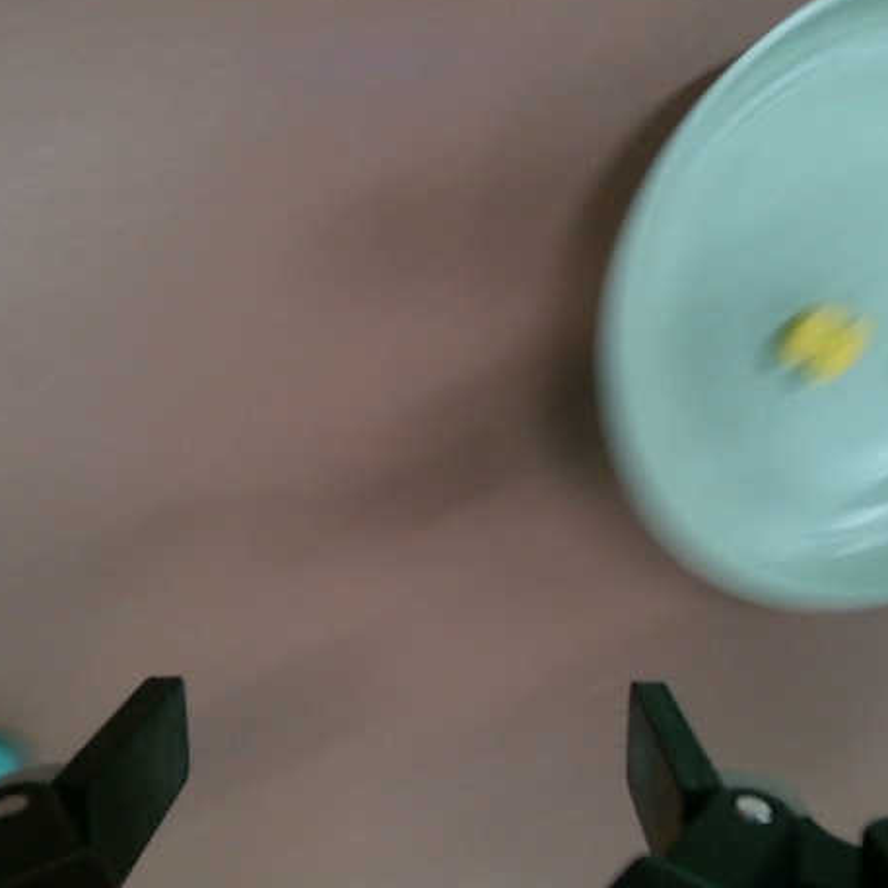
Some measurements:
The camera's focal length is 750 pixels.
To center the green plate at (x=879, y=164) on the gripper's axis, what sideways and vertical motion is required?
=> right 14.1 centimeters, up 13.2 centimeters
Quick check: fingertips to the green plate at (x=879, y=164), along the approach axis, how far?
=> approx. 8.3 centimeters
